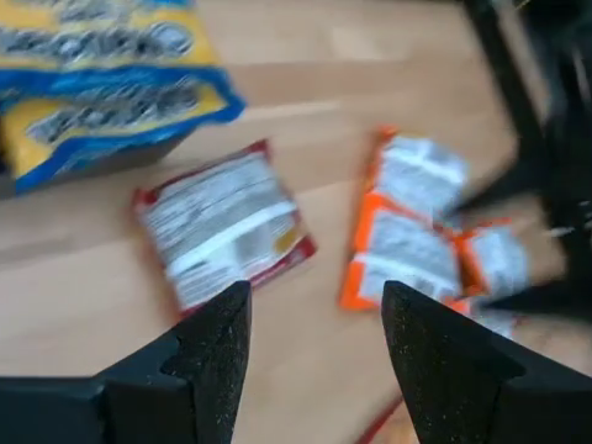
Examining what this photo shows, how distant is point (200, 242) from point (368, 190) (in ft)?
0.68

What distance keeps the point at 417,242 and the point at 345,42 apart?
264 millimetres

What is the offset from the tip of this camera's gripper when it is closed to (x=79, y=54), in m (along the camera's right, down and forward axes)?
(-0.112, -0.103, 0.082)

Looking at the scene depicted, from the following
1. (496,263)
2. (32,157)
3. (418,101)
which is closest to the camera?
(32,157)

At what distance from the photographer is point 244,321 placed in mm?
92

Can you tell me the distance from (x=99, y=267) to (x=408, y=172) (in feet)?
1.08

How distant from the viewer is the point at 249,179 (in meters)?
0.34

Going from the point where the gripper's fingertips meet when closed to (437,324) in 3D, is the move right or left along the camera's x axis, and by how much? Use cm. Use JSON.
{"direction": "right", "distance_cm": 2.2}

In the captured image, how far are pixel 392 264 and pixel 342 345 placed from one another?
97 millimetres

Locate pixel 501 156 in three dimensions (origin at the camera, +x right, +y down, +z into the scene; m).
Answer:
(0.323, -0.104, 0.641)

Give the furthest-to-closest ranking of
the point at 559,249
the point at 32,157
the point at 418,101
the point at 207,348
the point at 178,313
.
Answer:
the point at 559,249 > the point at 418,101 > the point at 178,313 > the point at 32,157 > the point at 207,348

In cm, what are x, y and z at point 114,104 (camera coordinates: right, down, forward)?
(-9.9, -6.4, 21.3)

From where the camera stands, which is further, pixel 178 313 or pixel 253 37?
pixel 253 37

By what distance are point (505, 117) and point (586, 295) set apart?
542 millimetres

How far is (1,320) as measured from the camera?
9.60 inches

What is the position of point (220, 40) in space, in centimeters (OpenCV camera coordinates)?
(-7.6, -18.1, 39.5)

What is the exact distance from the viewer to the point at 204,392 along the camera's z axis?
0.206 feet

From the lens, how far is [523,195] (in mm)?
198

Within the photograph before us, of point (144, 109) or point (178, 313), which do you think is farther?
point (178, 313)

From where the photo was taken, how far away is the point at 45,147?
20.7 centimetres

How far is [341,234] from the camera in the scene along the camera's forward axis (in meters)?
0.42

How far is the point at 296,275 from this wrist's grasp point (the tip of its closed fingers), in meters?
0.27

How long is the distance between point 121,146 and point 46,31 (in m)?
0.07

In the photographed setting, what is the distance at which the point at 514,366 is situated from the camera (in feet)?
0.21

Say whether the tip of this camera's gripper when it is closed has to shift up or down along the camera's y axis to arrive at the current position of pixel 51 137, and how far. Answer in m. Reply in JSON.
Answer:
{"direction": "up", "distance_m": 0.065}

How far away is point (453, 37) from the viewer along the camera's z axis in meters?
0.65

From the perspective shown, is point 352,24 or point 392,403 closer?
point 392,403
